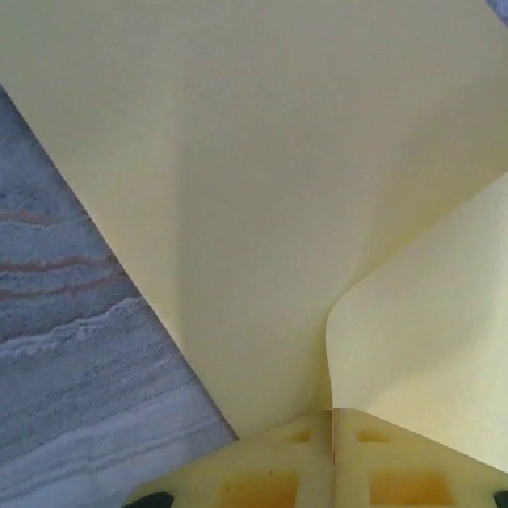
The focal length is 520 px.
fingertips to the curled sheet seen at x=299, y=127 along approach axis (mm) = 27
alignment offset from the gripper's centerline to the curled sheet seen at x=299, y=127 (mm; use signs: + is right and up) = (-6, 50)
